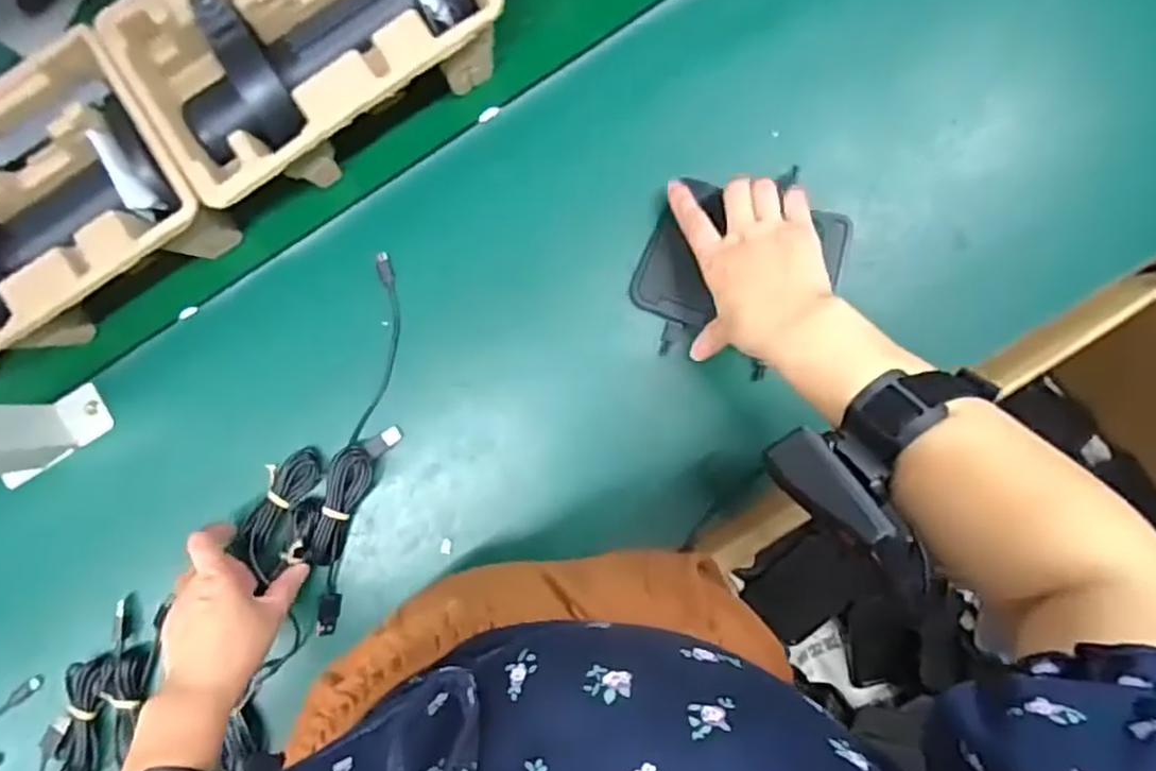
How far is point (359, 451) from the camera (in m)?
0.547
